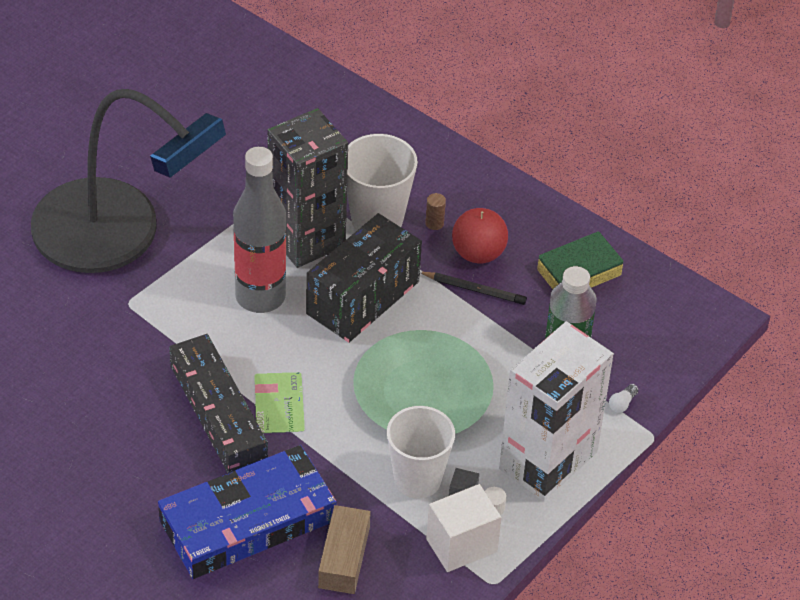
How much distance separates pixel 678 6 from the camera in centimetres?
421.4

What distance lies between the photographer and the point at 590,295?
2691 millimetres

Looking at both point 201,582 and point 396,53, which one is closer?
point 201,582

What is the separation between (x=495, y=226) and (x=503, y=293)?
0.080 meters

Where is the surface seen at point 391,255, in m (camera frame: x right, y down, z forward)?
(-0.010, -0.052, 2.755)

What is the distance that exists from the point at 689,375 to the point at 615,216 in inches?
45.03

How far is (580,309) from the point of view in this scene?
2.686 m

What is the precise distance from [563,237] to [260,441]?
50.1 cm

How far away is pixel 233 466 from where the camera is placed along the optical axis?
2.619 metres

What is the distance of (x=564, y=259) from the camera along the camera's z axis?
2.826m

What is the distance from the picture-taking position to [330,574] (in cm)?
251.2

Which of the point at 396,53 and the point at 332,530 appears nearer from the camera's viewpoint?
the point at 332,530

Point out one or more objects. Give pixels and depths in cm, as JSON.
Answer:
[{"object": "box", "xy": [246, 511], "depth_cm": 255.2}, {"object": "sponge", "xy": [582, 256], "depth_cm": 283.0}]

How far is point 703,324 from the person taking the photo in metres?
2.801

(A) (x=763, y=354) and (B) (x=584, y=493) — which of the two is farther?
(A) (x=763, y=354)

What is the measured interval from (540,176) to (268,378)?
1.296 m

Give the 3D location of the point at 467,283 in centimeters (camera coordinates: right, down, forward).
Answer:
(8.0, -2.0, 281.7)

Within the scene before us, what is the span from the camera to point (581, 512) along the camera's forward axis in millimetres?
2614
